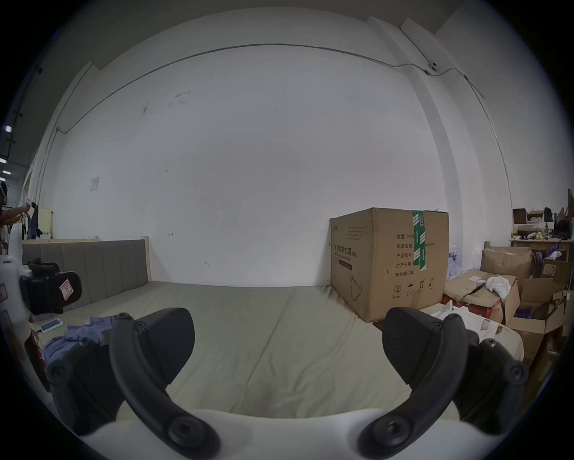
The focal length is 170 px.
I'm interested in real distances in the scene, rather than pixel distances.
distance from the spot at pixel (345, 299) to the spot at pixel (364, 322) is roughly 0.3 m
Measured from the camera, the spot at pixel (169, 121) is 1.2 m away.
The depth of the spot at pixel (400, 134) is 1.3 m.
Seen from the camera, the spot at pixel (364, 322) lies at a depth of 0.6 m.
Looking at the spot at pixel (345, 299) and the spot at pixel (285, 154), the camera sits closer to the spot at pixel (345, 299).
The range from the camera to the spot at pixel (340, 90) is 1.3 m.
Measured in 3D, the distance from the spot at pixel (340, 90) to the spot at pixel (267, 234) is 1.6 m.
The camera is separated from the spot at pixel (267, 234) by 1.2 m.
